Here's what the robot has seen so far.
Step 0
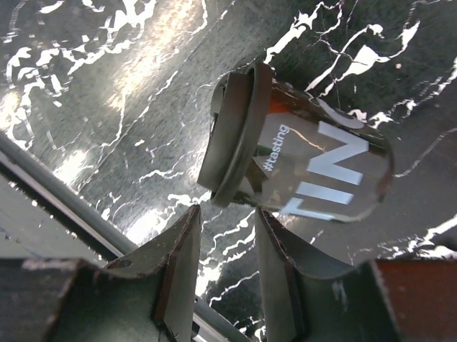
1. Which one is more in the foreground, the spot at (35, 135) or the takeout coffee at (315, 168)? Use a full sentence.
Depth-wise, of the spot at (35, 135) and the takeout coffee at (315, 168), the nearer is the takeout coffee at (315, 168).
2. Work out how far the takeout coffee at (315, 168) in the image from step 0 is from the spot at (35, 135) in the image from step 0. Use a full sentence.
Going straight from the takeout coffee at (315, 168) in the image from step 0 to the spot at (35, 135) in the image from step 0 covers 9.8in.
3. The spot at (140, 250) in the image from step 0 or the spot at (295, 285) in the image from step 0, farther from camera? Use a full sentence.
For the spot at (140, 250) in the image from step 0 versus the spot at (295, 285) in the image from step 0, the deeper object is the spot at (140, 250) in the image from step 0.
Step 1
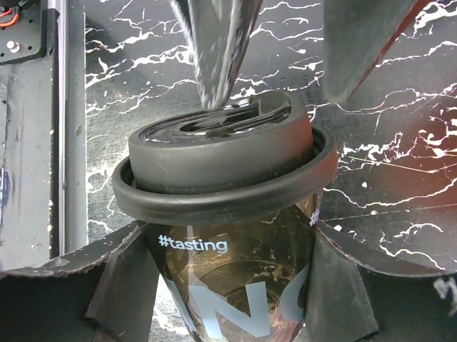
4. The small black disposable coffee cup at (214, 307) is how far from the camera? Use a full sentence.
The small black disposable coffee cup at (214, 307) lies at roughly 4.1in from the camera.
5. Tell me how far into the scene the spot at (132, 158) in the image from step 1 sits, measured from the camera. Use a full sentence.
The camera sees the spot at (132, 158) in the image from step 1 at a depth of 3.8in.
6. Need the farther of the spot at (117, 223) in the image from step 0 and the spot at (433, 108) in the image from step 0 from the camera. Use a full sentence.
Of the pair the spot at (117, 223) in the image from step 0 and the spot at (433, 108) in the image from step 0, the one farther out is the spot at (117, 223) in the image from step 0.
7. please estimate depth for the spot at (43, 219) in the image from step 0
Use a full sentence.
The z-distance from the camera to the spot at (43, 219) in the image from step 0 is 11.5in.
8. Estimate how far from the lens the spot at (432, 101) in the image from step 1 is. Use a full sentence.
The depth at the spot at (432, 101) in the image from step 1 is 10.6in.
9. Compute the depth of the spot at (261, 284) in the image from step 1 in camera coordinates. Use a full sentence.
The spot at (261, 284) in the image from step 1 has a depth from the camera of 3.9in.
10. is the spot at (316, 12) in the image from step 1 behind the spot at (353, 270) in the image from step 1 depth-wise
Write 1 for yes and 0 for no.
1
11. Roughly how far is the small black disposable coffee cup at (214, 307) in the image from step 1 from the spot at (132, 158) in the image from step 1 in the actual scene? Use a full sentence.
The small black disposable coffee cup at (214, 307) in the image from step 1 and the spot at (132, 158) in the image from step 1 sit about 2.5in from each other.
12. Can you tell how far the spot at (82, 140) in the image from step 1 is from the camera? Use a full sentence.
The distance from the camera to the spot at (82, 140) in the image from step 1 is 13.0in.
